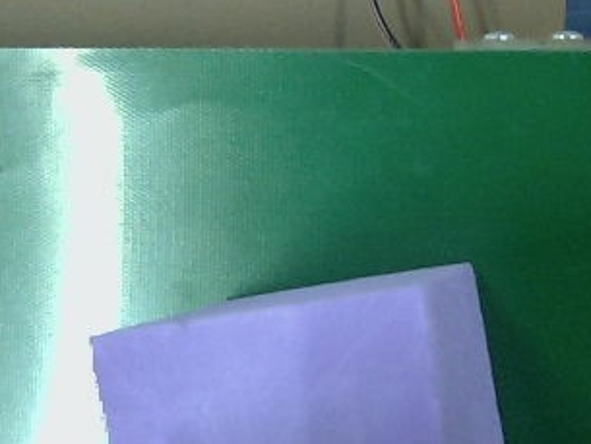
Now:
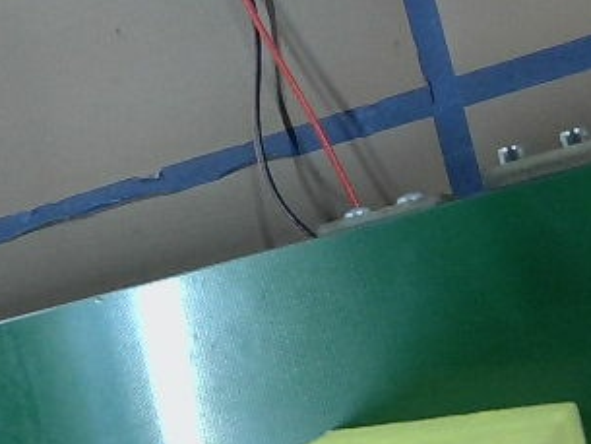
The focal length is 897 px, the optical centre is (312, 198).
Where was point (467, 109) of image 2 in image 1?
out of view
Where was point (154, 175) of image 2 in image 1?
out of view
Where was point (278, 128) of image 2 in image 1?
out of view
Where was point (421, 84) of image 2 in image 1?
out of view
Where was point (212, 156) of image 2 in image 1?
out of view
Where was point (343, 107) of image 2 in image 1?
out of view
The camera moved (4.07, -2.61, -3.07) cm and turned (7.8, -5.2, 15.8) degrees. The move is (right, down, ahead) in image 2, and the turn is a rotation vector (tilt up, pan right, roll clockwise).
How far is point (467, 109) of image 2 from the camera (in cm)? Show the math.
In image 1: out of view, so can't triangulate
Depth ~ 28.2 cm
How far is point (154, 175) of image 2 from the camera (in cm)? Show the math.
In image 1: out of view, so can't triangulate
Depth ~ 32.4 cm
